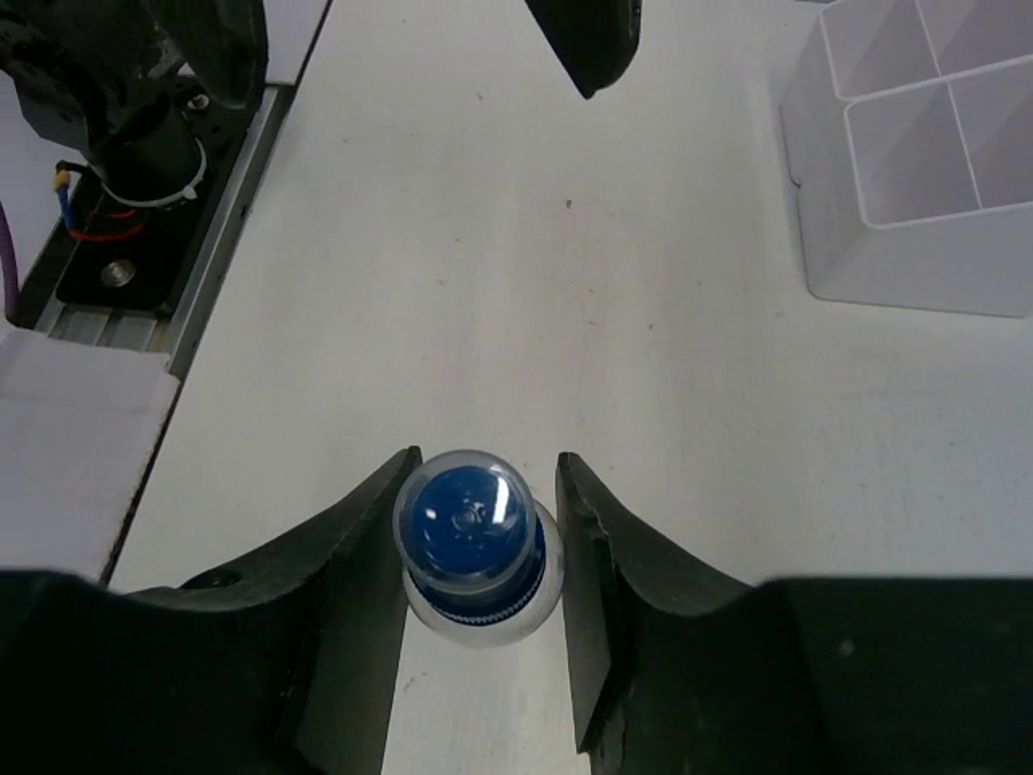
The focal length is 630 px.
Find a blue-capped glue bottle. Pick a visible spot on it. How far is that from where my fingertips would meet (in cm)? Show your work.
Where the fingertips would meet: at (490, 467), depth: about 14.9 cm
Blue-capped glue bottle: at (478, 548), depth: about 9.8 cm
Forward = object depth - fingertip depth = 9.8 - 14.9 = -5.1 cm
Right of the fingertips: about 0.0 cm
Down from the fingertips: about 0.7 cm
Straight-line distance = sqrt(forward^2 + right^2 + down^2) = sqrt((-5.1)^2 + 0.0^2 + 0.7^2) = 5.1 cm
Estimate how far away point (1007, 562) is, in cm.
32.6
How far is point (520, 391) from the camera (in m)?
0.362
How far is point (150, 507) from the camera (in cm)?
32.7
